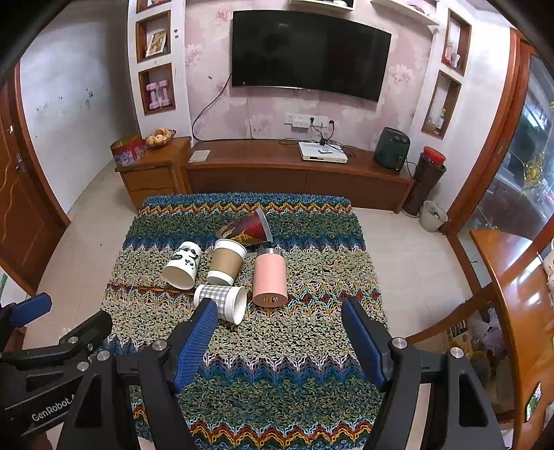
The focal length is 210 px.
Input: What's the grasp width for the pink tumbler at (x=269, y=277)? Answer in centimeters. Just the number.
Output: 6.3
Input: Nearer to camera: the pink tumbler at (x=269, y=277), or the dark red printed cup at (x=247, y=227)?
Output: pink tumbler
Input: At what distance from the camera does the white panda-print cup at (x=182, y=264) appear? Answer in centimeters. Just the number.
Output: 37.8
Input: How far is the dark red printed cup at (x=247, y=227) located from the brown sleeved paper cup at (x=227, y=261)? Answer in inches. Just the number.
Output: 3.6
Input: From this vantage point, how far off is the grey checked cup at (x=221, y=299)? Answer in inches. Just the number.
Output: 13.7
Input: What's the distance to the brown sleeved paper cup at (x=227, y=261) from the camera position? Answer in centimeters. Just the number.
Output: 40.4
